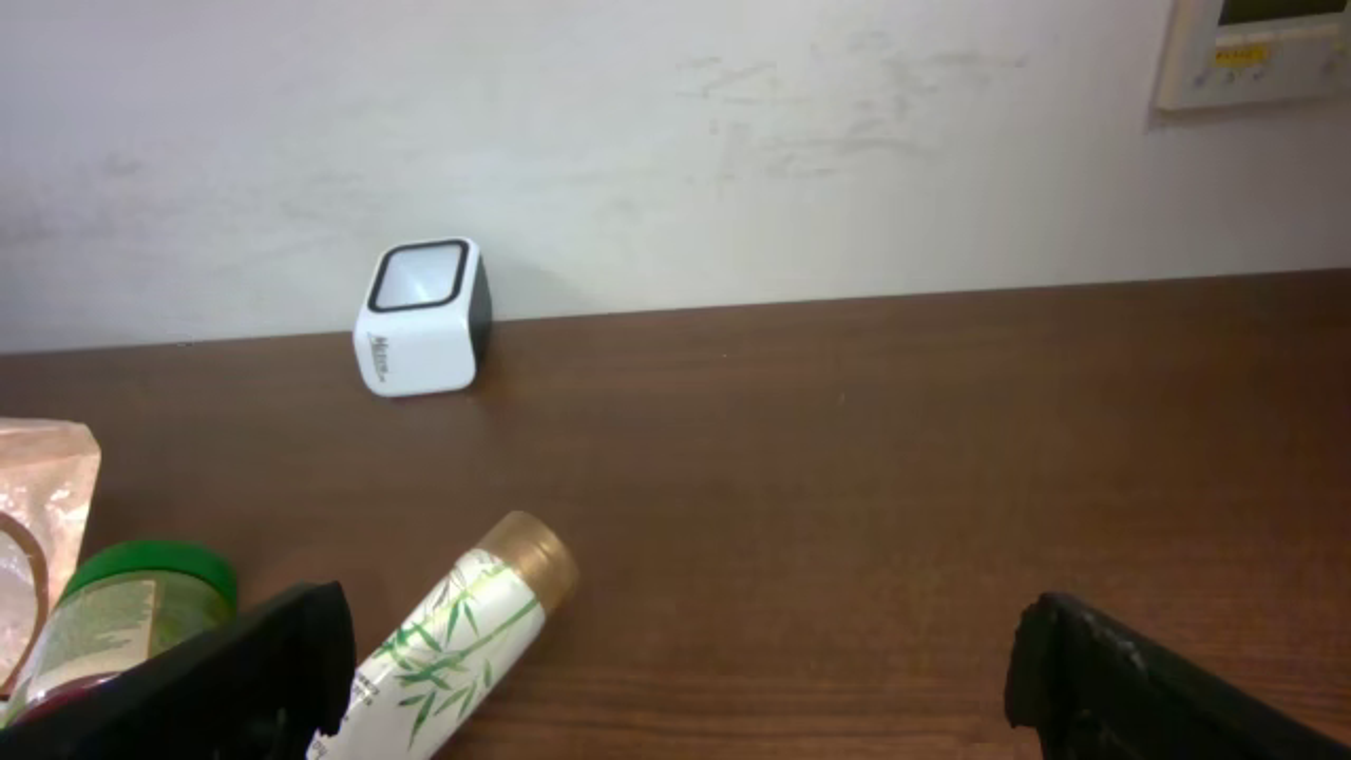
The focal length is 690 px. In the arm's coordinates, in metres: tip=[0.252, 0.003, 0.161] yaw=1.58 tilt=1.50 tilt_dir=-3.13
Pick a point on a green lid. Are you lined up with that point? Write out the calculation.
Green lid: pixel (138, 556)
Spot straight below the gripper: below the picture
Offset right in the picture ~ -0.243 m
Offset up in the picture ~ 0.153 m
Picture right, in the arm's axes = (cos(yaw), sin(yaw)) = (cos(1.58), sin(1.58)) = (-0.009, 1.000)
Picture up, in the arm's axes = (-sin(yaw), cos(yaw)) = (-1.000, -0.009)
Move = offset right * picture right + offset up * picture up = -0.243 * (-0.009, 1.000) + 0.153 * (-1.000, -0.009) = (-0.151, -0.244) m
Goal = tip + move = (0.252, 0.003) + (-0.151, -0.244) = (0.101, -0.241) m
Length of the move = sqrt((-0.151)**2 + (-0.244)**2) = 0.287 m
Lined up (within 0.02 m)? 0.287 >= 0.02, so no
